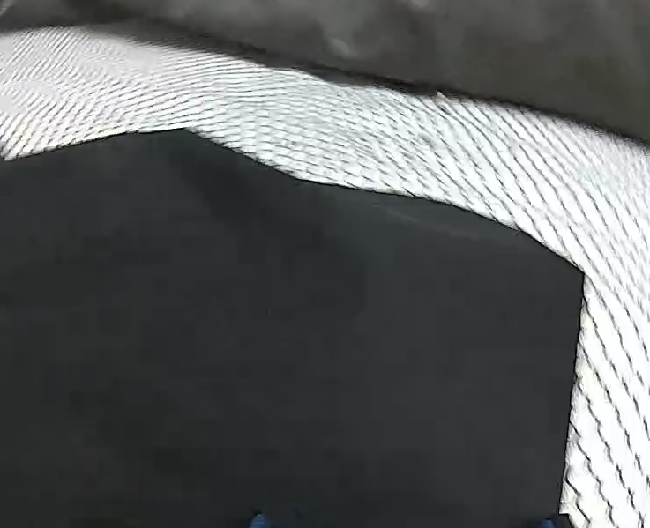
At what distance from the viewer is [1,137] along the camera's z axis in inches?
13.48

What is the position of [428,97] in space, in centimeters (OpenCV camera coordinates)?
(6.7, -11.8, 36.2)

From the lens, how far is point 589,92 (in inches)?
13.51

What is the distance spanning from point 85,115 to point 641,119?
391mm

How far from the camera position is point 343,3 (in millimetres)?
385

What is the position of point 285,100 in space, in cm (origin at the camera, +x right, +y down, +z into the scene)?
(-2.8, -11.0, 35.5)

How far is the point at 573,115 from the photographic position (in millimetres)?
356

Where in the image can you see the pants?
(203, 358)

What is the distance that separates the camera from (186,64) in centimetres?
41.8

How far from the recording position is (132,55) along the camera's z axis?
17.32 inches

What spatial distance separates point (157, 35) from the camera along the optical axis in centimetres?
46.7

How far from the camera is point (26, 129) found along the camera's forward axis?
349 mm
